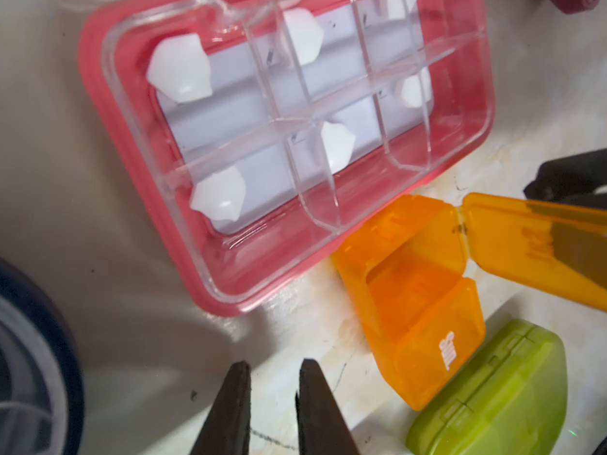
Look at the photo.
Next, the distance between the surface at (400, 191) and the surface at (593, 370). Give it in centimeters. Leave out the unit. 28.3
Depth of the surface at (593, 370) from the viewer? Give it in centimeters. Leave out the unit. 28.2
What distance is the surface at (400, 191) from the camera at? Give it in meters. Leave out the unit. 0.102
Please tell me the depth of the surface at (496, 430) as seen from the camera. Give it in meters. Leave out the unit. 0.159
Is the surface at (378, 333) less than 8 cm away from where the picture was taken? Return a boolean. false
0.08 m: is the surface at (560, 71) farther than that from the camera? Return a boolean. true
